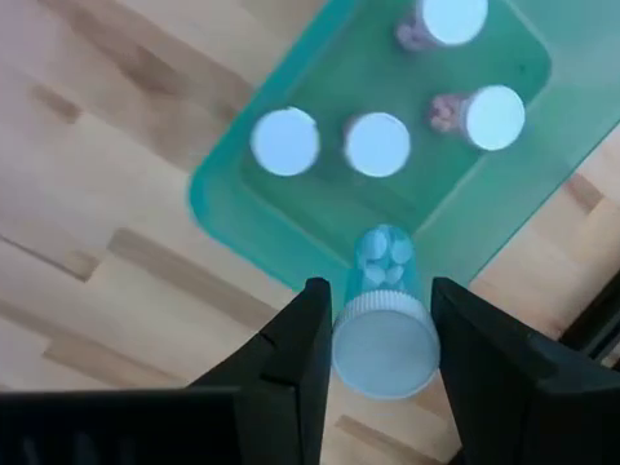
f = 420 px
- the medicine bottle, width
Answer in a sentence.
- I'd estimate 2.0 centimetres.
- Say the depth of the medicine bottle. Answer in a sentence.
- It's 9.7 centimetres away.
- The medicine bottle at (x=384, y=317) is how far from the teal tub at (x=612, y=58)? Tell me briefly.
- Estimated: 17.7 centimetres.
